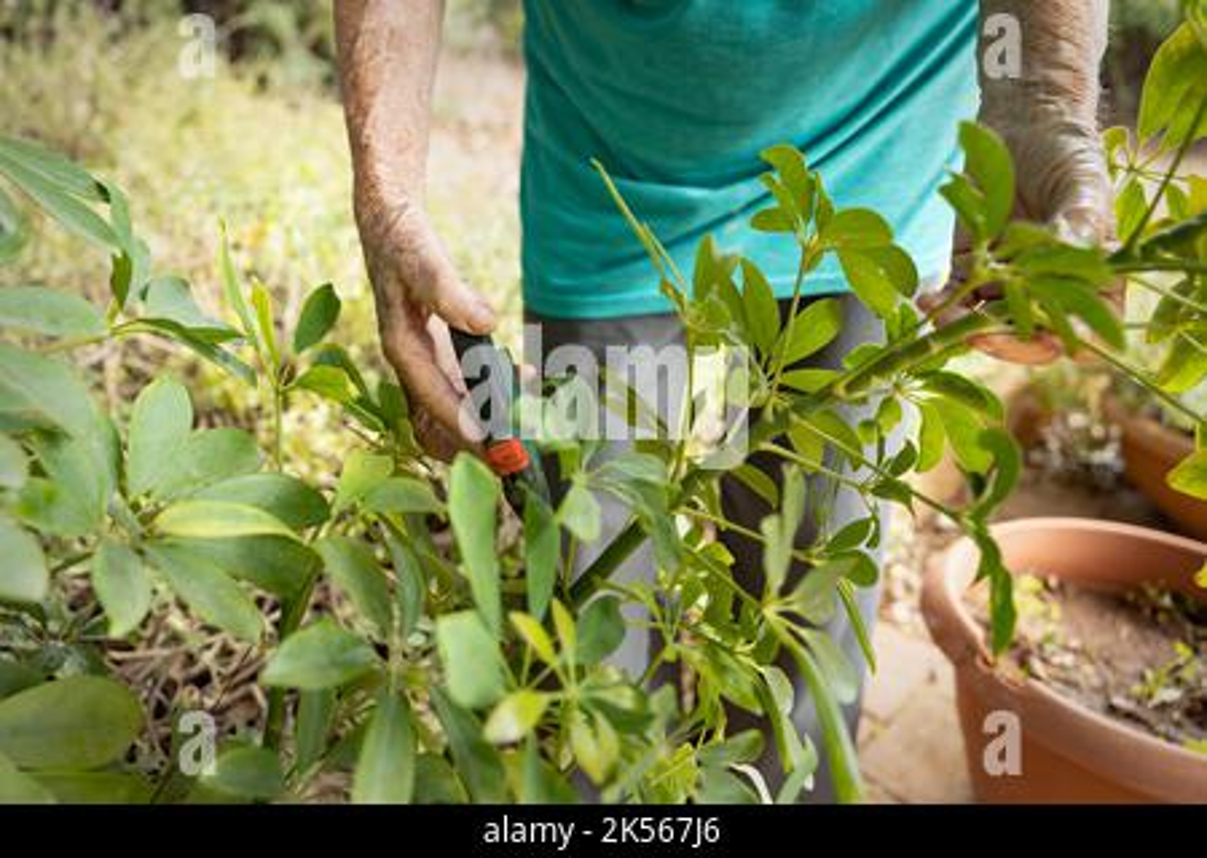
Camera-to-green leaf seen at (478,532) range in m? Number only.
1.04
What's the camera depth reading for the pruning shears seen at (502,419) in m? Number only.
1.38
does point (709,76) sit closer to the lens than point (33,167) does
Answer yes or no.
No.
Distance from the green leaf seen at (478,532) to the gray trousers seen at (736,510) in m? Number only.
0.94
